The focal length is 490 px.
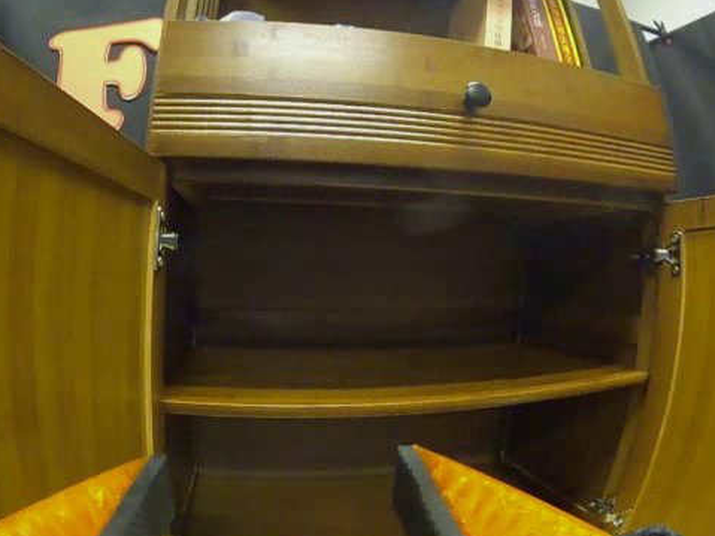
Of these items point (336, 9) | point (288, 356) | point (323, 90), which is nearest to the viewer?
point (323, 90)

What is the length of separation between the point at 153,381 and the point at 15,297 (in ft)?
0.726

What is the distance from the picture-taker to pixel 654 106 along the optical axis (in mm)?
457

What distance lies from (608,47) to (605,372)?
3.307ft

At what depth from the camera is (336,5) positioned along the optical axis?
0.790 metres

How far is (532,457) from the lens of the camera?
2.339 ft

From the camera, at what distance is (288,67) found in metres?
0.372

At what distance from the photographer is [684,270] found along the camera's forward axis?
423 mm

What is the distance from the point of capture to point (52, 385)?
0.687 feet

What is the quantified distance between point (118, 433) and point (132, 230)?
0.177 metres

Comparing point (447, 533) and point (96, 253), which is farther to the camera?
point (96, 253)

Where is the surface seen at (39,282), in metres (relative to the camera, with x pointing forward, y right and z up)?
(0.195, -0.153, -0.010)

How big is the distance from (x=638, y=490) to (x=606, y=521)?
67 mm

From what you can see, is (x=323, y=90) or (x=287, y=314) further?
(x=287, y=314)

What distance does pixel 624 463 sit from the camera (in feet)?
1.542

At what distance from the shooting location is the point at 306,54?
376 mm

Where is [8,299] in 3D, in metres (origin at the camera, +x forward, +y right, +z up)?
(0.167, -0.150, -0.018)

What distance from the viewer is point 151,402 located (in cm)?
36.4

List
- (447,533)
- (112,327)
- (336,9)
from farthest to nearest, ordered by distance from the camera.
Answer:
1. (336,9)
2. (112,327)
3. (447,533)

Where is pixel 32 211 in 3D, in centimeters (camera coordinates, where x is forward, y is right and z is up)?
(18.3, -15.0, 2.9)

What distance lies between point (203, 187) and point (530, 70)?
1.161ft

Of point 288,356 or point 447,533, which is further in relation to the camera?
point 288,356

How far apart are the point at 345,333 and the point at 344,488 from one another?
323 millimetres
